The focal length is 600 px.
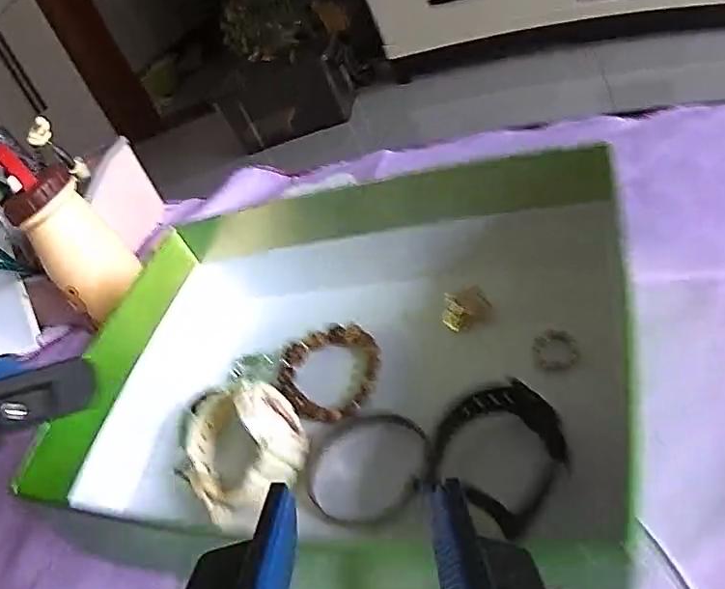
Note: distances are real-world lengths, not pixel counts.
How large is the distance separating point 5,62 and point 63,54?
38.7 cm

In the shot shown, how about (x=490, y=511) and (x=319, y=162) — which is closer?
(x=490, y=511)

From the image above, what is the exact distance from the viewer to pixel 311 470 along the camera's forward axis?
27.8 centimetres

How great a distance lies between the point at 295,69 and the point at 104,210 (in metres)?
1.283

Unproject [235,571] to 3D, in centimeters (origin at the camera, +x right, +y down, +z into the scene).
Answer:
(-2.1, 4.5, 8.8)

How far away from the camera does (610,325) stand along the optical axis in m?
0.272

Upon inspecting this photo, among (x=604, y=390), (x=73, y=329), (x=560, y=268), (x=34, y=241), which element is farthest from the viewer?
(x=73, y=329)

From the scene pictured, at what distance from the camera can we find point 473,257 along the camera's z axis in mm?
332

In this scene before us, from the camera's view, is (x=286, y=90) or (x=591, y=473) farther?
(x=286, y=90)

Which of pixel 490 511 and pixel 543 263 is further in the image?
pixel 543 263

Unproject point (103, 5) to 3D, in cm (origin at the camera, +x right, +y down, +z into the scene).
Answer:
(-132.4, -152.1, 260.9)

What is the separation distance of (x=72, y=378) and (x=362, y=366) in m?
0.167

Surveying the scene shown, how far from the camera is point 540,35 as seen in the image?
1.635 meters

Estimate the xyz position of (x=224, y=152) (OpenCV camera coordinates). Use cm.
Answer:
(-48.3, -50.6, 201.7)

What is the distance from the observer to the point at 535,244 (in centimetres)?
31.3

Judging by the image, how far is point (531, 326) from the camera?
29.2cm

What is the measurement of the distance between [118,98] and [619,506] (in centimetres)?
284.3

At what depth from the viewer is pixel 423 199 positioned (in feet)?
1.034

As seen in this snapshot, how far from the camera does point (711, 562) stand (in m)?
0.174

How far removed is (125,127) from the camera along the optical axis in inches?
102.35

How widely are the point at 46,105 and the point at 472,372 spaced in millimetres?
2919

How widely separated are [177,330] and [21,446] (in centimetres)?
17.4

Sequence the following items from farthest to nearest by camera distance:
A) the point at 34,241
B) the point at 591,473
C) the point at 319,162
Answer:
the point at 319,162 > the point at 34,241 > the point at 591,473
